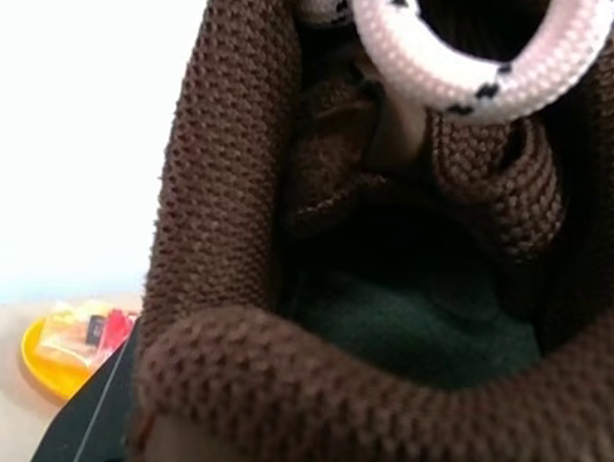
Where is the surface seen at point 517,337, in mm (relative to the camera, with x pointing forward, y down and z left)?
(75, 14, -27)

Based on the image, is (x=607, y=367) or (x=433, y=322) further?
(x=433, y=322)

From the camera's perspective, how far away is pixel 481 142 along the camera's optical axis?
0.062m

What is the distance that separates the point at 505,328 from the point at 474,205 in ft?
0.070

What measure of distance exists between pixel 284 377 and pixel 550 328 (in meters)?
0.034

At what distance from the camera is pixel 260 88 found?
0.062 metres

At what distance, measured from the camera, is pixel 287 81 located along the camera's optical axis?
6.3 cm

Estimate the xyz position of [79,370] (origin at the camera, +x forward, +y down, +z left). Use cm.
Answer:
(47.1, 11.2, 18.3)

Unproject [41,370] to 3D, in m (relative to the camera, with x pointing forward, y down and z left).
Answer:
(0.461, 0.110, 0.210)

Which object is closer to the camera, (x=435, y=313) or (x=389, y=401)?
(x=389, y=401)

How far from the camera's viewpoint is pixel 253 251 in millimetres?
61

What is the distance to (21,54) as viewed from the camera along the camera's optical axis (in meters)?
0.649

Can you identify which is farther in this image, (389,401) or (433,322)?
(433,322)

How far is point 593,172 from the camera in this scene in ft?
0.199

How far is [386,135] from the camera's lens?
0.065m

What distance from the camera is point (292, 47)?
64mm

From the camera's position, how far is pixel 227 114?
0.198 ft

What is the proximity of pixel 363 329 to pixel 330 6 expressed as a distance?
0.040 meters

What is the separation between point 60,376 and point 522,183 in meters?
0.470

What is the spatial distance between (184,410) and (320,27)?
4.3cm
